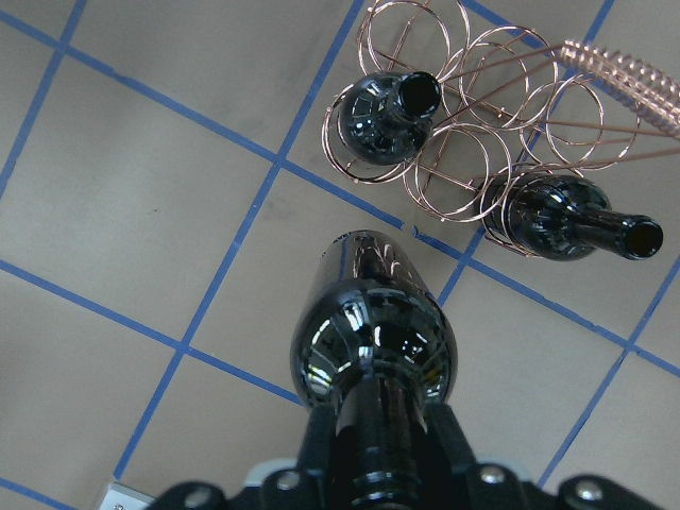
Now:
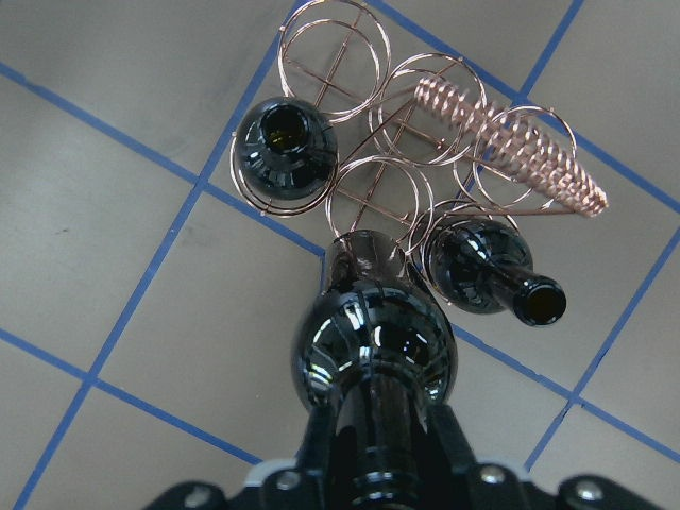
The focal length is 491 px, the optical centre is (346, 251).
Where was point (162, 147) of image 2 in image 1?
[242, 128]
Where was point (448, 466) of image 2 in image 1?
on the gripper
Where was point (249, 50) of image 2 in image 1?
[320, 32]
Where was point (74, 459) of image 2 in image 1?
[170, 424]
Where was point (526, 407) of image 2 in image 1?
[585, 357]
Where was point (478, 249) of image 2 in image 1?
[562, 201]
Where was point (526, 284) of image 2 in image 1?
[625, 223]
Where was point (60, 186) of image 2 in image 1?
[149, 169]
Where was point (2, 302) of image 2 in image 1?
[100, 280]
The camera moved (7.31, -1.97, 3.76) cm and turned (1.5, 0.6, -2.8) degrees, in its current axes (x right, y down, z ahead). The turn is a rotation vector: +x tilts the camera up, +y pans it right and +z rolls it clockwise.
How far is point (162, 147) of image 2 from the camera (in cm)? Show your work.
In image 1: (242, 128)
Lens distortion: small
Without the rotation = (242, 128) rotated by (-1.5, -0.6, 2.8) degrees = (243, 136)
Disparity in x = 243 - 162 = 81 px
Pixels from centre = 243 - 346 = -103 px
Depth = (focal length × move right - pixels from centre × move ahead) / disparity = (491 × 7.31 - (-103) × 3.76) / 81 = (3589.21 - (-387.28)) / 81 = 3976.49 / 81 = 49.1 cm
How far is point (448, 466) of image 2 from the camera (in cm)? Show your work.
In image 1: it moves with the camera, so can't triangulate
Depth ≈ 11.4 cm
